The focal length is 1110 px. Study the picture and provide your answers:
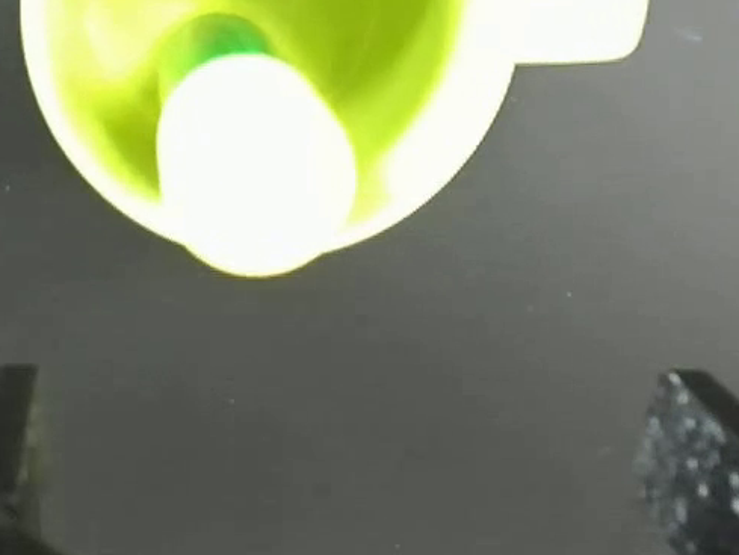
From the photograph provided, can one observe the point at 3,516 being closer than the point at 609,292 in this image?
Yes

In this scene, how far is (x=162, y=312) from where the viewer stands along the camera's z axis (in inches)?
11.97

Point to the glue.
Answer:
[257, 165]

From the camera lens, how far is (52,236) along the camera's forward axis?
292mm

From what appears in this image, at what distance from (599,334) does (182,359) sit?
0.118 m

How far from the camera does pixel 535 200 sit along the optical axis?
316mm

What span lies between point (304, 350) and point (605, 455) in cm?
9.5

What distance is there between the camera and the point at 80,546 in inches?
12.59

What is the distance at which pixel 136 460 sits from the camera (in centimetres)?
31.5

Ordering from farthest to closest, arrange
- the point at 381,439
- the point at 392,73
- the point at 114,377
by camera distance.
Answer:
1. the point at 381,439
2. the point at 114,377
3. the point at 392,73

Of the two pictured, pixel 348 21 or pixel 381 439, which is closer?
pixel 348 21

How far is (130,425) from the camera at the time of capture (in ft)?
1.023

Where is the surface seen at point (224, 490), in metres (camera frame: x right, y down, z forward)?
(-0.042, 0.063, 0.323)

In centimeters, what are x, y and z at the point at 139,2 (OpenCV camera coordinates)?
(-5.6, -6.8, 26.9)

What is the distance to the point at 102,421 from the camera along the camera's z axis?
310 mm

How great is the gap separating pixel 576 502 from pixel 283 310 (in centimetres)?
10.7

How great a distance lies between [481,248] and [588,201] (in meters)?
0.031

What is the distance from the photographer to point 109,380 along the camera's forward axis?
12.07 inches
